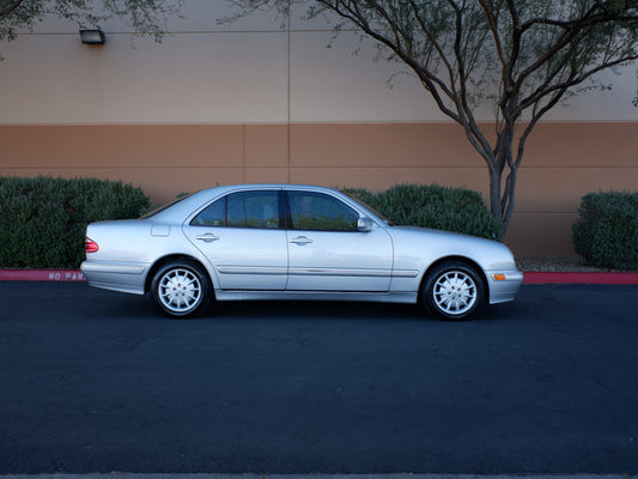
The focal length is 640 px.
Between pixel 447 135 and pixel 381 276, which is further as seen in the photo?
pixel 447 135

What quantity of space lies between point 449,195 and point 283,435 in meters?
7.44

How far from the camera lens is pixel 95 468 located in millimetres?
3316

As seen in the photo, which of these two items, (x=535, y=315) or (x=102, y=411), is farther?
(x=535, y=315)

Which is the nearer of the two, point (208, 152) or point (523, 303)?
point (523, 303)

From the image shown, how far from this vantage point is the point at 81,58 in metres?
13.1

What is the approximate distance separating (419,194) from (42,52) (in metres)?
8.35

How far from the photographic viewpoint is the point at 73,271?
394 inches

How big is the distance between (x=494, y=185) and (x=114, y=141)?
7.54 meters

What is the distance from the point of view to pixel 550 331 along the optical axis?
6.57 metres

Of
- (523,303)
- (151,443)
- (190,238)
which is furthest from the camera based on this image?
(523,303)

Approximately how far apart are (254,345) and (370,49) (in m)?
8.76

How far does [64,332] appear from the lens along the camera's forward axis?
630 centimetres

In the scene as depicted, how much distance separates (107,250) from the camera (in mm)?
6902

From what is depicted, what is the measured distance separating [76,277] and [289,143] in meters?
5.11

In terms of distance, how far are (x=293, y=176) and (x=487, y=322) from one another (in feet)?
22.4

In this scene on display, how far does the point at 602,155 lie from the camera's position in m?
12.9

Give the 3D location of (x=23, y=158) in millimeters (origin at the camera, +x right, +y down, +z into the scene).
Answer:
(-6047, -1652, 13104)

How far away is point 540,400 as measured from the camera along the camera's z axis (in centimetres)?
440

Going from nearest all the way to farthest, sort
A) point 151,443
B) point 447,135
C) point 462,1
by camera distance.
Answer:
point 151,443, point 462,1, point 447,135

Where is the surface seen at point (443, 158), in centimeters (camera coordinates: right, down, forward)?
(250, -162, 1297)

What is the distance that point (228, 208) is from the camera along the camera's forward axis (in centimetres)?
707

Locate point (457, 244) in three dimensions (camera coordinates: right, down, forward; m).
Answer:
(1.50, 0.06, 6.98)
